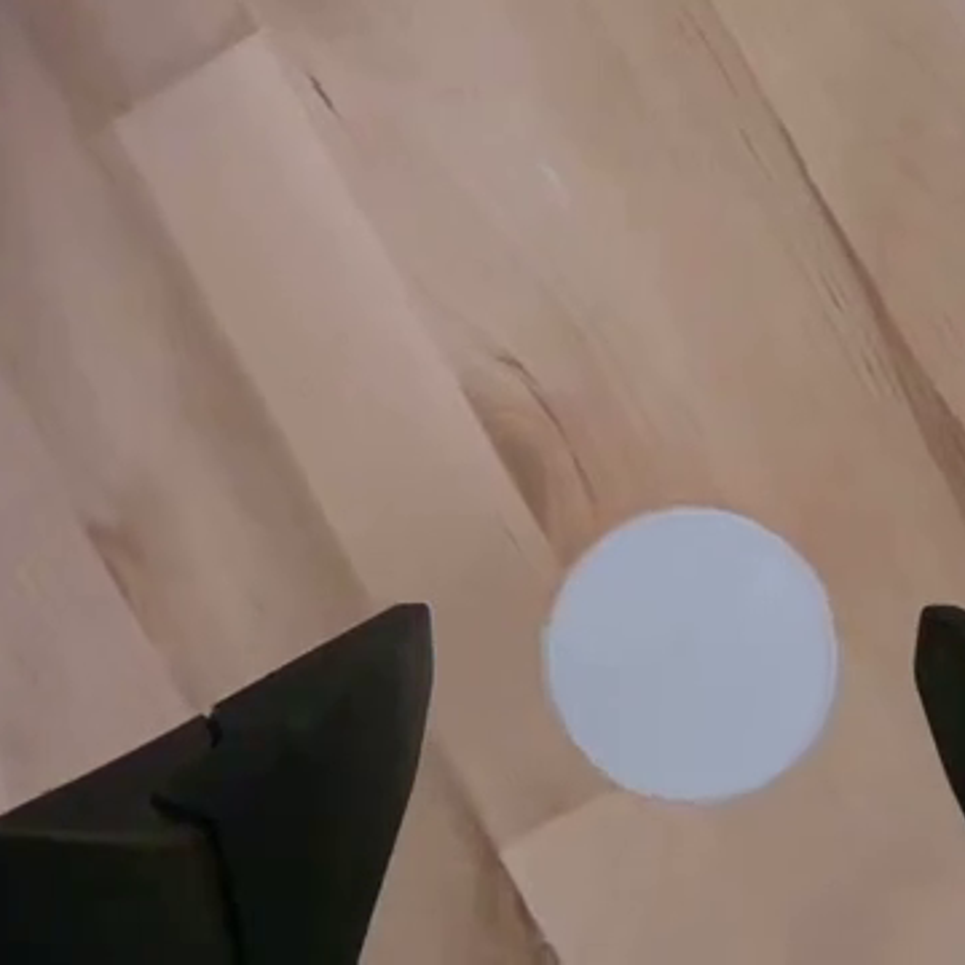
[request] Across and up/down, how far is the white medicine bottle located at [687, 658] from where the TCP is pointing (centimetres)?
[reply] 0.2 cm to the right / 1.5 cm down
[request] how much further forward from the gripper tips to the white medicine bottle located at [687, 658]
Give it in centimetres.
[reply] 1.9 cm
